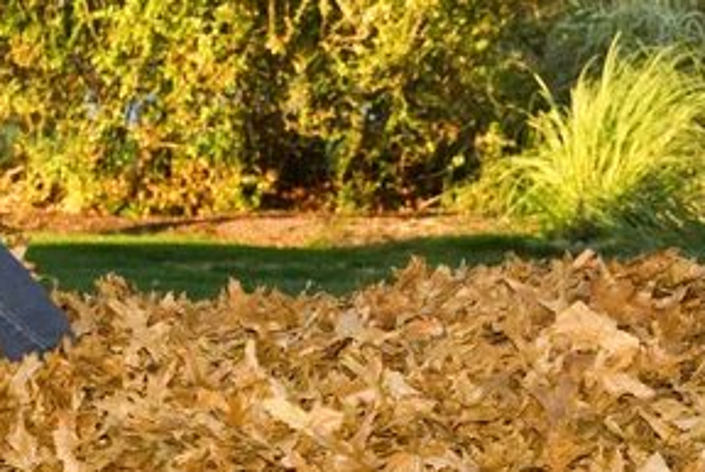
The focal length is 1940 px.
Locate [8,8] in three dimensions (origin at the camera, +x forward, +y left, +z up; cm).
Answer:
(1403, 248, 164)

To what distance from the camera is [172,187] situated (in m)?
14.9

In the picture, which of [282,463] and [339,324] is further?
[339,324]

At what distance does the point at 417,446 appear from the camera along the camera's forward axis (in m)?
4.32

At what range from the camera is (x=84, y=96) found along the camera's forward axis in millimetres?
14422

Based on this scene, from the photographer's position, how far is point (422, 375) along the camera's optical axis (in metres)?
4.70

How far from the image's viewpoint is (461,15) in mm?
14788

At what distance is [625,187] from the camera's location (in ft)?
44.1

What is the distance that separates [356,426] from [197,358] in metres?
0.57

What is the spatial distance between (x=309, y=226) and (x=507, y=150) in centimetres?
245

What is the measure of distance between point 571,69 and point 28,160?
4589 mm

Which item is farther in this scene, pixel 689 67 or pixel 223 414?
pixel 689 67

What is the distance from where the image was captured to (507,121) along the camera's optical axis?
612 inches

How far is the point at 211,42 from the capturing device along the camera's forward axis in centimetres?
1416

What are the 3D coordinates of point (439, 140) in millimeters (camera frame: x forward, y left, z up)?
(15160, -670, 737)

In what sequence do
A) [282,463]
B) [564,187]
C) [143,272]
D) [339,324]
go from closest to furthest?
[282,463] < [339,324] < [143,272] < [564,187]

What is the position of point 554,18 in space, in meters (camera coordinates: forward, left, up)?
(16.60, -1.70, 1.83)

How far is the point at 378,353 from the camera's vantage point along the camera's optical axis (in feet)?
16.2

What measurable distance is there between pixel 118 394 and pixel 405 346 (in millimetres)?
810

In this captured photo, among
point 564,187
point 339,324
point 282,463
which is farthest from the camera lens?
point 564,187

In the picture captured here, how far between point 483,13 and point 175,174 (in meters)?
2.65

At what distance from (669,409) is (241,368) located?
1.03 metres

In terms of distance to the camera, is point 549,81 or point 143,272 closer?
point 143,272
